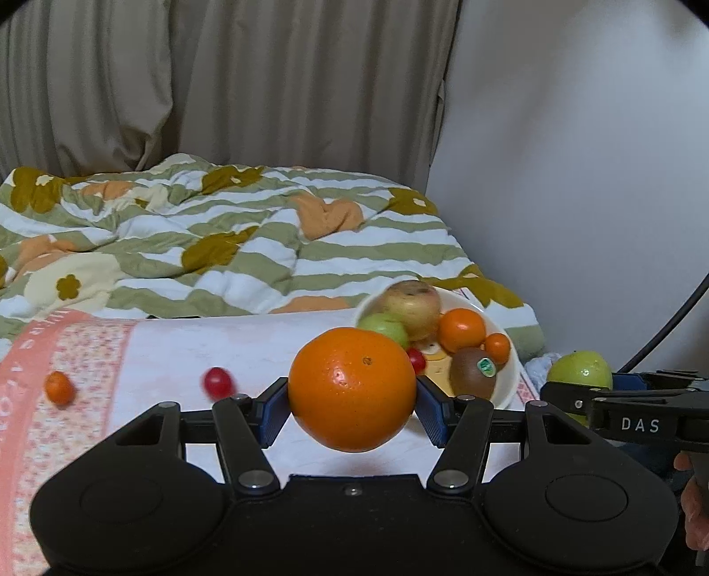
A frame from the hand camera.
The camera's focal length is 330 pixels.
Estimate the distance from the camera to the red cherry tomato seen at <217, 383>.
Answer:
The red cherry tomato seen at <217, 383> appears at a camera distance of 28.4cm.
3cm wide hole, the large orange seen at <350, 380> pass or not
(Y/N)
Answer:
N
distance camera the striped green quilt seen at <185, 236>
Answer:
The striped green quilt sits 75.7cm from the camera.
How far back from the lens is the small orange seen at <461, 327>?
Answer:
The distance from the camera to the small orange seen at <461, 327> comes out to 36.6cm.
